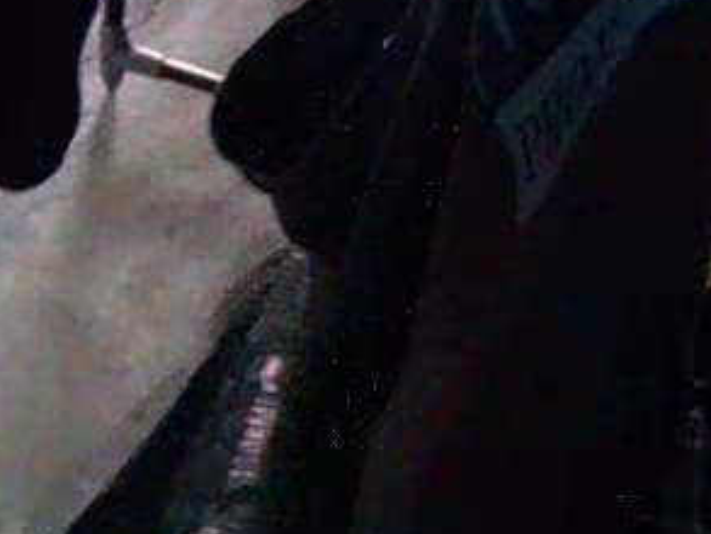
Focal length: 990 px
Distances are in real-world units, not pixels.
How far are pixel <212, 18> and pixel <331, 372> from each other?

About 95.5 cm.

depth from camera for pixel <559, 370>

About 8.6 cm.

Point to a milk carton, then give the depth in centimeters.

Not in this picture.

